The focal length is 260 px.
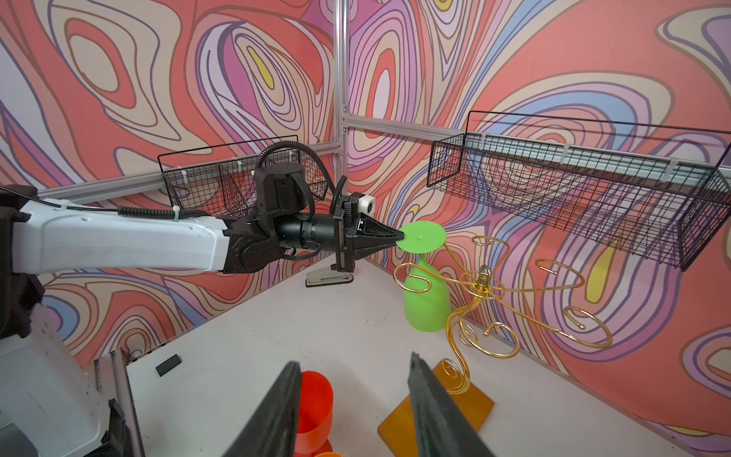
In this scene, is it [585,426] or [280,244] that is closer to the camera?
[280,244]

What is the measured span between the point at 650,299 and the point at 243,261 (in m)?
0.723

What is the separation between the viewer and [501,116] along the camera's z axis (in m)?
0.571

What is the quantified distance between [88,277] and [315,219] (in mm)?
541

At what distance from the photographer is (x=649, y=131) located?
427 mm

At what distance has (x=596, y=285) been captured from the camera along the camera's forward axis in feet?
1.732

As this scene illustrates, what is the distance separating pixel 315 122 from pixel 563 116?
2.075 feet

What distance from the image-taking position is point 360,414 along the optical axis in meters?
0.509

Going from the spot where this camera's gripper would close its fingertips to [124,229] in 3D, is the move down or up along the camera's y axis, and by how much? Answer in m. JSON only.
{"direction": "up", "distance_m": 0.050}

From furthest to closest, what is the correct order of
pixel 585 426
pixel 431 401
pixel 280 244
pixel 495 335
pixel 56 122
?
pixel 495 335 > pixel 585 426 > pixel 56 122 > pixel 280 244 > pixel 431 401

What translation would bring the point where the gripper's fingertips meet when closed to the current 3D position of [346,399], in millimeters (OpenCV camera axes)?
(-8, 284, 439)

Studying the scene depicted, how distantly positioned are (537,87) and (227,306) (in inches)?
37.89

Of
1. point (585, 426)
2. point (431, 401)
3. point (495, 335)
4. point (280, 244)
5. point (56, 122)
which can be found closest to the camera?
point (431, 401)

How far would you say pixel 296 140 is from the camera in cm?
79.5

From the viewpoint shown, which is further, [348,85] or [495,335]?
[348,85]

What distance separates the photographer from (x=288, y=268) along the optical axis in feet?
3.085

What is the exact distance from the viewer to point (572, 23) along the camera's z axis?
0.456 meters

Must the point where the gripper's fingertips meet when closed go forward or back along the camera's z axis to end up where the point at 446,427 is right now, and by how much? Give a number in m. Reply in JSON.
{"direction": "back", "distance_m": 0.033}

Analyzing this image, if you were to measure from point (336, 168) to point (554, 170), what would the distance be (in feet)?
2.090

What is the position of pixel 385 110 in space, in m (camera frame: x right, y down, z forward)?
(0.103, -0.333, 0.770)

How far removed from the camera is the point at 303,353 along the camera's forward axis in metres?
0.622

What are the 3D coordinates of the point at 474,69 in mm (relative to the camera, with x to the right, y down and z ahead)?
(282, -339, 581)

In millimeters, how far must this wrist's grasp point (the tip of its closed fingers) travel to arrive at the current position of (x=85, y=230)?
303

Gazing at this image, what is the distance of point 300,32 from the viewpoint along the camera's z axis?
0.696 meters

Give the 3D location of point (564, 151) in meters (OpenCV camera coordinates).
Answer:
(0.392, -0.132, 0.467)

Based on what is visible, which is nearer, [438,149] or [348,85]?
[438,149]

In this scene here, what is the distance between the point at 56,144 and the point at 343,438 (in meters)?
0.721
